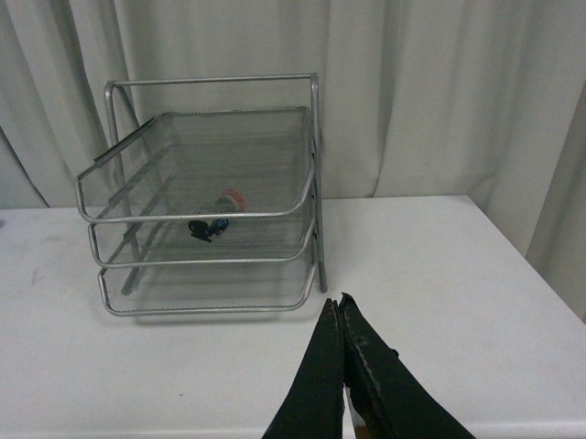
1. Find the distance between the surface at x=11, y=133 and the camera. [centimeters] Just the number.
64.1
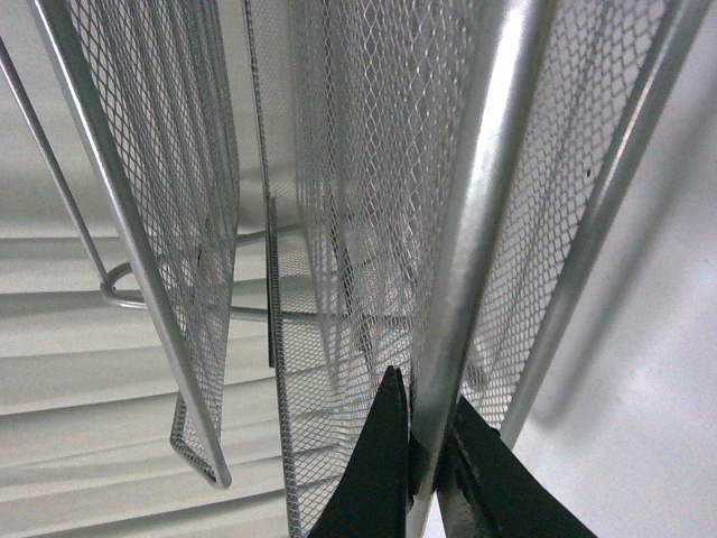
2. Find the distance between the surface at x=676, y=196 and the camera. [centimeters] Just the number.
11.5
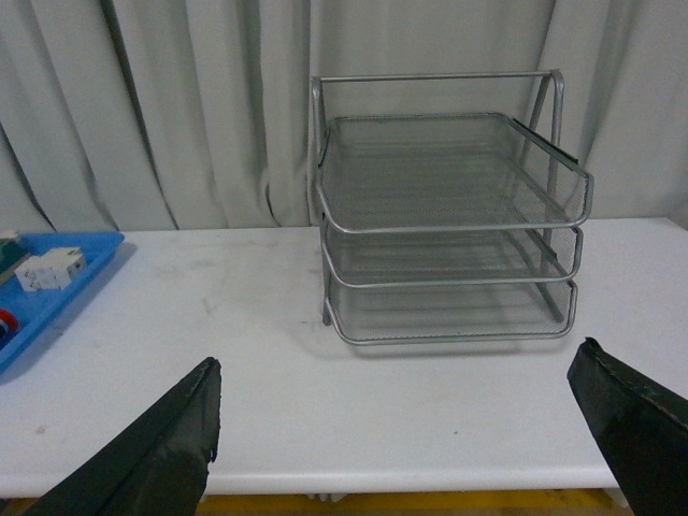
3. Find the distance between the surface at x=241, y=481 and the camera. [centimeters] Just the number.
35.4
